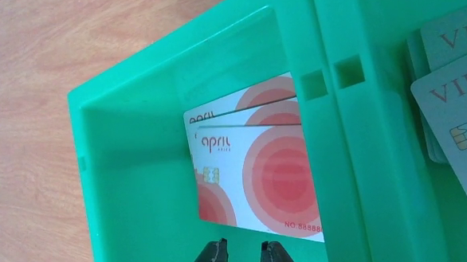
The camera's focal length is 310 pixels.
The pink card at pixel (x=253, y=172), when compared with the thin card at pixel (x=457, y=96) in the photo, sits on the left.
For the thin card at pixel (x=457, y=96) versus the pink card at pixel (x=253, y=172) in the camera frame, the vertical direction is up.
